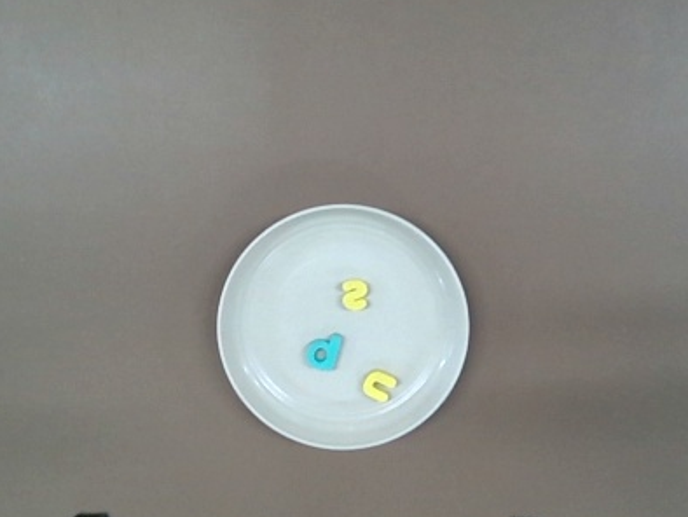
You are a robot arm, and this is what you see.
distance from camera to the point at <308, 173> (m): 0.537
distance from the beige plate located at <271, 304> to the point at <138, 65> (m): 0.212
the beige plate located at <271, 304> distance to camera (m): 0.544
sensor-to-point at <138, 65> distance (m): 0.531
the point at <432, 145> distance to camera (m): 0.532
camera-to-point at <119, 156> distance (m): 0.541
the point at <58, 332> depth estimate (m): 0.561
